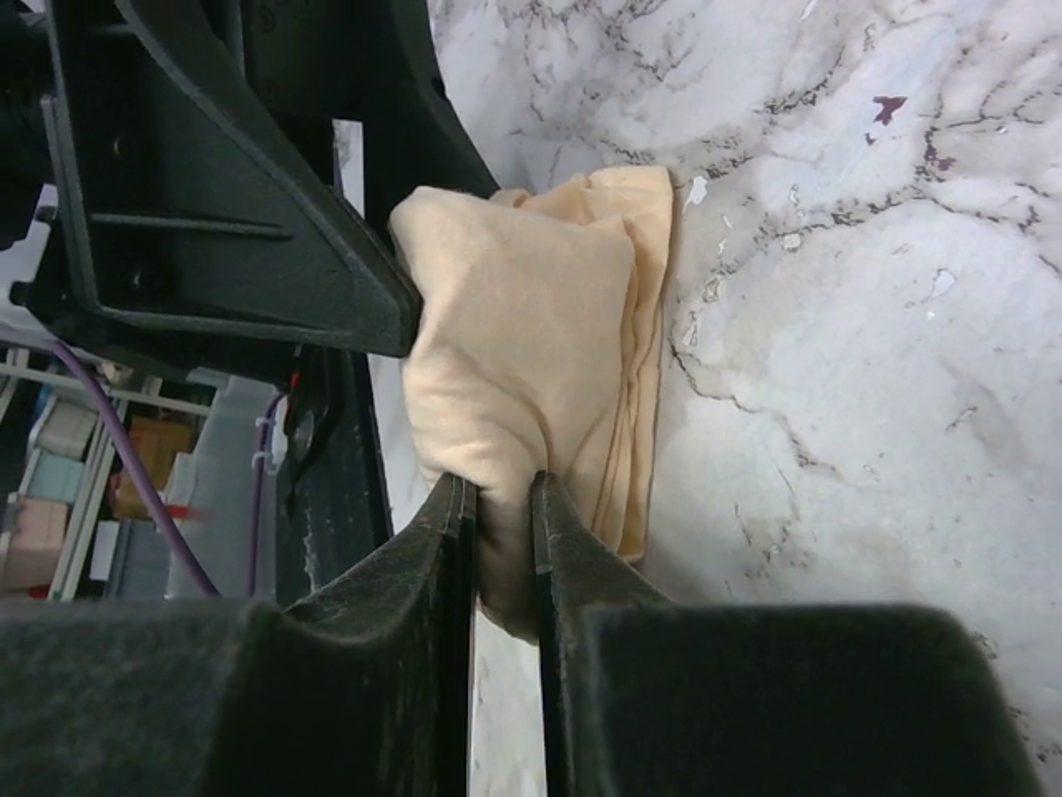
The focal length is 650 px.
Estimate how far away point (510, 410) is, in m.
0.141
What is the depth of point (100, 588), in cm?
196.6
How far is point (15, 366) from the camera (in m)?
2.399
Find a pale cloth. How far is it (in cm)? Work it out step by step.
Location: (533, 369)
Endpoints: (410, 415), (656, 395)
Apparent size = √((656 − 410)² + (415 − 395)²) = 247 px
Real size ≈ 5.7 cm
Depth = focal length × real size / apparent size = 650 × 5.7 / 247 = 15.0 cm
